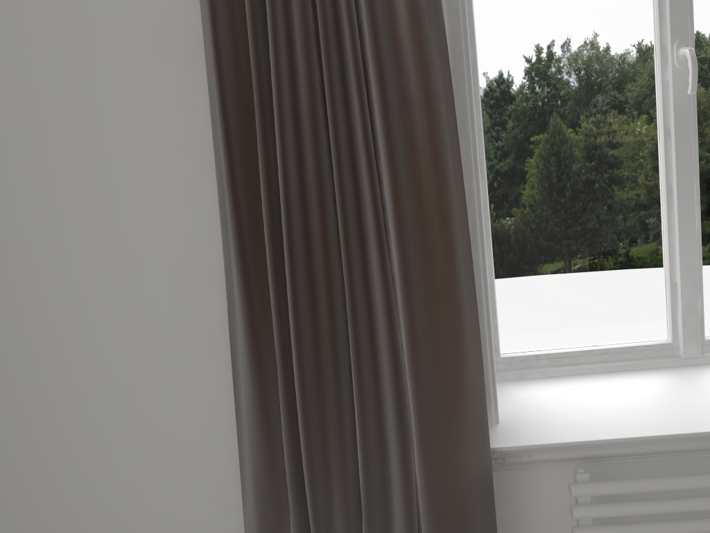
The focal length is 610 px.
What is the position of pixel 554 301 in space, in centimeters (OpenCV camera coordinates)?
(54, 9, 166)

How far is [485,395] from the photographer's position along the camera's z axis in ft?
4.00

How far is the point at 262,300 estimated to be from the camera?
1.23 metres

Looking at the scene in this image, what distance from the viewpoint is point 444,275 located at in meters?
1.18

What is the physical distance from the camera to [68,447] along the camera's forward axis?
4.63 ft

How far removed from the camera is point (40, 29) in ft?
4.23

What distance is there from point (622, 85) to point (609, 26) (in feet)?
0.50

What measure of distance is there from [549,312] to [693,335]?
0.37 meters

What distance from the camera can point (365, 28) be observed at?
1136mm

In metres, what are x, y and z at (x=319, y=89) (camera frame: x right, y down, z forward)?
(-0.07, -0.34, 1.18)

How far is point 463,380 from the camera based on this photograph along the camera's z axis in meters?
1.19

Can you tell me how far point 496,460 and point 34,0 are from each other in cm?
138

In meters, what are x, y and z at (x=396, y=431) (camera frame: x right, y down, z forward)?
(0.08, 0.32, 1.20)

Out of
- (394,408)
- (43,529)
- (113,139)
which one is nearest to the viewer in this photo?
(394,408)

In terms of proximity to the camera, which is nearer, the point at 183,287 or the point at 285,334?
the point at 285,334

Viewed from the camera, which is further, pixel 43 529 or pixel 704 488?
pixel 43 529

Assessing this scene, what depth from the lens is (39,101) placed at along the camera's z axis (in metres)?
1.31

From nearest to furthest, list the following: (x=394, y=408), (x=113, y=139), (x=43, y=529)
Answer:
(x=394, y=408) → (x=113, y=139) → (x=43, y=529)

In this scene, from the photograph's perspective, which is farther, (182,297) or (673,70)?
(673,70)

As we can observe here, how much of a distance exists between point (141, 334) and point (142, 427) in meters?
0.22

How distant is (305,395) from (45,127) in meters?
0.80

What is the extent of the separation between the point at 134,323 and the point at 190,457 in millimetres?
330

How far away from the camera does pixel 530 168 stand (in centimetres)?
162
